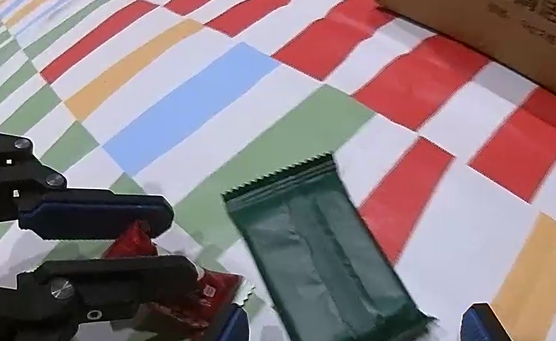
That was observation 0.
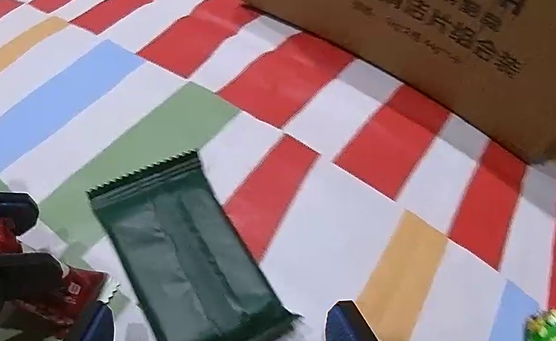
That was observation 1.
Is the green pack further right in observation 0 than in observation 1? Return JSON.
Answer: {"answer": "yes"}
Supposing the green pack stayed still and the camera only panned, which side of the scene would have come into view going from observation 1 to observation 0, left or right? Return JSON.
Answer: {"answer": "left"}
